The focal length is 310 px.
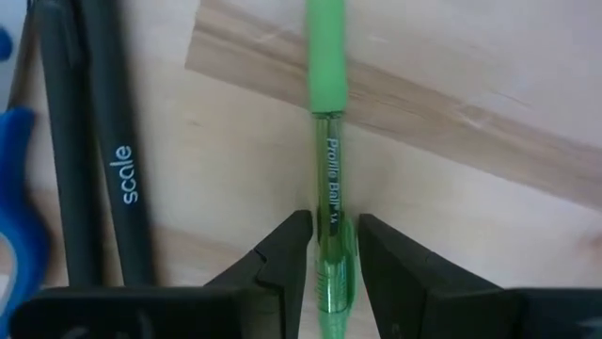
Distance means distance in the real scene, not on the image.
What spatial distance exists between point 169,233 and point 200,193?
0.018 m

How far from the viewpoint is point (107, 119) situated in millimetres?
90

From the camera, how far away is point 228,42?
0.291 ft

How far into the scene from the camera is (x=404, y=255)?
0.237 feet

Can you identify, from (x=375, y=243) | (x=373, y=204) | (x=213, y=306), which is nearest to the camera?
(x=213, y=306)

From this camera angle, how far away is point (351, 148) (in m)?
0.099

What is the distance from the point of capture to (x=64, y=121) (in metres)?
0.089

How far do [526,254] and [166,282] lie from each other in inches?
5.21

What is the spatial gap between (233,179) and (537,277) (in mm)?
119

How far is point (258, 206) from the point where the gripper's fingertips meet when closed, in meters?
0.027

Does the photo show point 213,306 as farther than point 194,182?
No

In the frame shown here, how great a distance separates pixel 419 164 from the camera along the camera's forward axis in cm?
10.1

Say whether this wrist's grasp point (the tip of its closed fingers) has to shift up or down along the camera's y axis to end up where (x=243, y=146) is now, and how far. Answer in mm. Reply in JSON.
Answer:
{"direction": "up", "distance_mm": 27}

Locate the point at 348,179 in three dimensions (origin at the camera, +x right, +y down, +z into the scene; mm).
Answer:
(16, 2, 102)

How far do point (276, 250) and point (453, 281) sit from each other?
0.039 meters

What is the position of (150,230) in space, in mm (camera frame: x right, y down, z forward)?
(-51, 20, 103)

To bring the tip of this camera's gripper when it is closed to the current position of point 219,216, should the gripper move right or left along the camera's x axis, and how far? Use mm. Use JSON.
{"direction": "left", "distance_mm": 38}

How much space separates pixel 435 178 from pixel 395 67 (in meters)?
0.039

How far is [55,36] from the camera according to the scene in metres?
0.084

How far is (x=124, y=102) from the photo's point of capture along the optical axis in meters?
0.090

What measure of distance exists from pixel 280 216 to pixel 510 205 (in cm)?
8.1

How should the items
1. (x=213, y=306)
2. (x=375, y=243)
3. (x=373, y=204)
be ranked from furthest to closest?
(x=373, y=204) → (x=375, y=243) → (x=213, y=306)

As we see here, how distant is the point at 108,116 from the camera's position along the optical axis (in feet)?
0.294

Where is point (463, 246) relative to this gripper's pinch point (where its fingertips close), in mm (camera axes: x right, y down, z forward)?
(48, 8, 1)

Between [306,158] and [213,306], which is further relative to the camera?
[306,158]

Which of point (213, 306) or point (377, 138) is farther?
point (377, 138)

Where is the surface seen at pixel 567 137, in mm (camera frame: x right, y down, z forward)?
(89, -11, 101)
